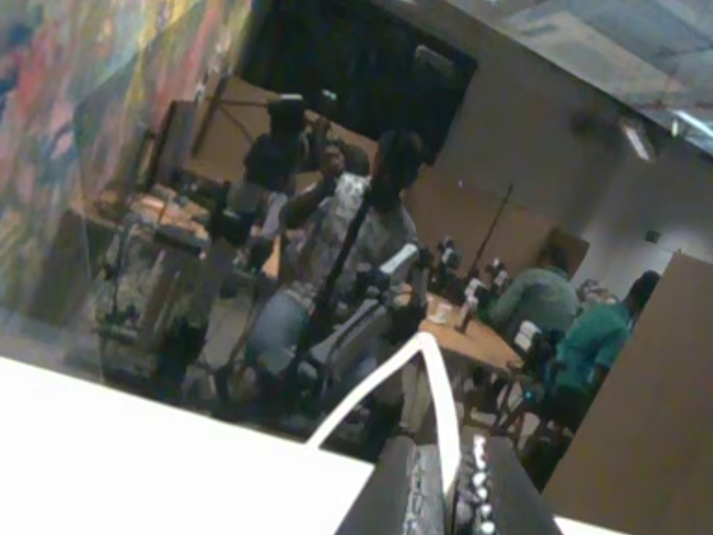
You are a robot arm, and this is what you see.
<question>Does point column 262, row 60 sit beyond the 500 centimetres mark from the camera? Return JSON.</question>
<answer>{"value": false}</answer>
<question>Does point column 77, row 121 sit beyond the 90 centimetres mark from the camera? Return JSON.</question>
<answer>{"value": true}</answer>
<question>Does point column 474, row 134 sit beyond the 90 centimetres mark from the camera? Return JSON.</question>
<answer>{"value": true}</answer>
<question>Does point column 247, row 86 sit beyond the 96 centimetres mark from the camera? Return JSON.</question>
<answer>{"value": true}</answer>
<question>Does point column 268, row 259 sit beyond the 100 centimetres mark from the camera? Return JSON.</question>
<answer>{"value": true}</answer>
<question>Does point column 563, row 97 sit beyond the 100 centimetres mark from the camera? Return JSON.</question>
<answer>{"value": true}</answer>
